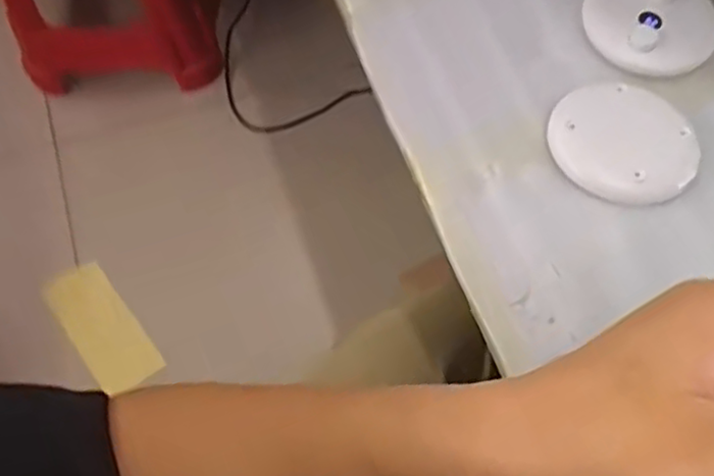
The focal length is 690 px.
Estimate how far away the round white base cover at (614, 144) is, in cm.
49.4
